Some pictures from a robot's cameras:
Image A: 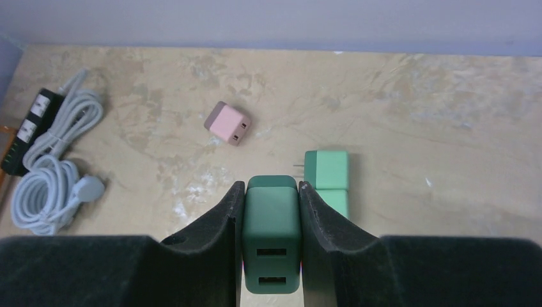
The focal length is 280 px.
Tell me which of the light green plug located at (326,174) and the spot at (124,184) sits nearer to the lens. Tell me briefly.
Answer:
The closer one is the light green plug located at (326,174).
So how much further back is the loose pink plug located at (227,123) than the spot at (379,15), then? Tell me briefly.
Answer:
It's 6.6 cm farther away.
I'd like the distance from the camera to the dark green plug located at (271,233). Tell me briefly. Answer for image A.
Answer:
The dark green plug located at (271,233) sits about 10.4 cm away.
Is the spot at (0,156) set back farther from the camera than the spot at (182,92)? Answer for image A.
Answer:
Yes
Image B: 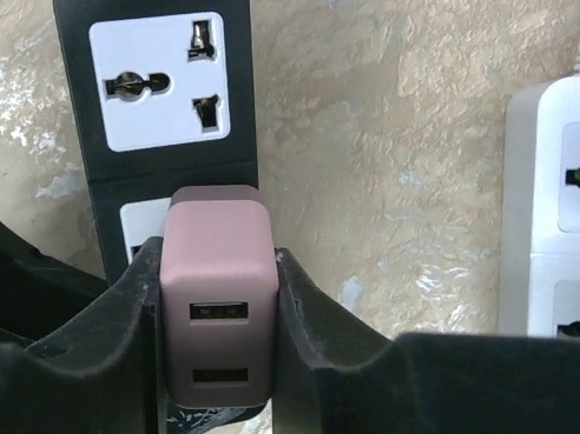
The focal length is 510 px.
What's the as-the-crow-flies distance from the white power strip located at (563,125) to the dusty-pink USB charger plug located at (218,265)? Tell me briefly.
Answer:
~12.0 cm
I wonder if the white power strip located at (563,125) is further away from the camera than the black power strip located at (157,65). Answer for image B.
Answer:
Yes
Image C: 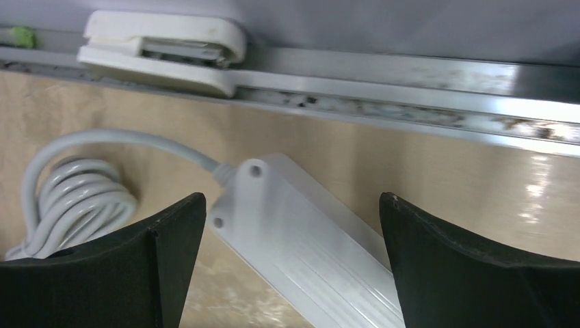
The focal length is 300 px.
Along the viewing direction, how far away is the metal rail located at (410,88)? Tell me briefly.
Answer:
Around 15.7 cm.
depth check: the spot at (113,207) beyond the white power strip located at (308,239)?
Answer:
Yes
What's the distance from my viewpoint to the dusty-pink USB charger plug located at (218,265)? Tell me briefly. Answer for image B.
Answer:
Estimated at 10.6 cm.
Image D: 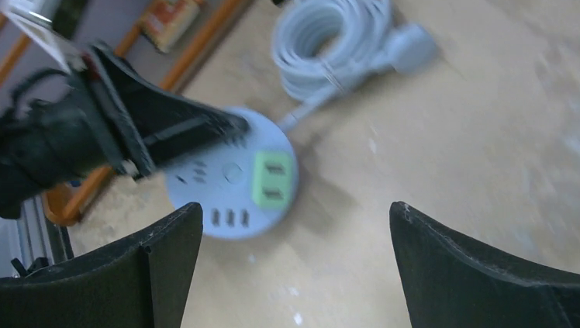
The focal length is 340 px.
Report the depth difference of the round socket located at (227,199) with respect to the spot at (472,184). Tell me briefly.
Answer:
3.8 cm more distance.
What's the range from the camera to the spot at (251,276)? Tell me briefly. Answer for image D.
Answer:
Its depth is about 30.8 cm.
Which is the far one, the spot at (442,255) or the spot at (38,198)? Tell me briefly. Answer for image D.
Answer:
I think the spot at (38,198).
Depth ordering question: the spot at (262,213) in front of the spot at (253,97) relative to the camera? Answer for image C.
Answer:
Yes
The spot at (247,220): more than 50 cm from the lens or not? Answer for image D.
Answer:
No
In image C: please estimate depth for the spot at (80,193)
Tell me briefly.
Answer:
I'd estimate 18.0 cm.
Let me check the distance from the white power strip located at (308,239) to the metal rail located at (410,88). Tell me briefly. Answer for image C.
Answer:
That's roughly 9.5 cm.
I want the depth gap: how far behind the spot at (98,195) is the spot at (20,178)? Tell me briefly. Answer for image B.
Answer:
By about 8.0 cm.
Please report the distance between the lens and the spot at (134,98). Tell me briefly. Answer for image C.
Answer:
19.5 cm, roughly.
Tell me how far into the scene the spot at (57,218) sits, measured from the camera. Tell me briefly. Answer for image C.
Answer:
The camera is 18.5 cm from the spot at (57,218).
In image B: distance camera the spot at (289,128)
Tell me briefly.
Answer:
I'd estimate 20.3 cm.
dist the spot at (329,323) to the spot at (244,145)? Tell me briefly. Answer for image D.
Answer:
approx 15.6 cm
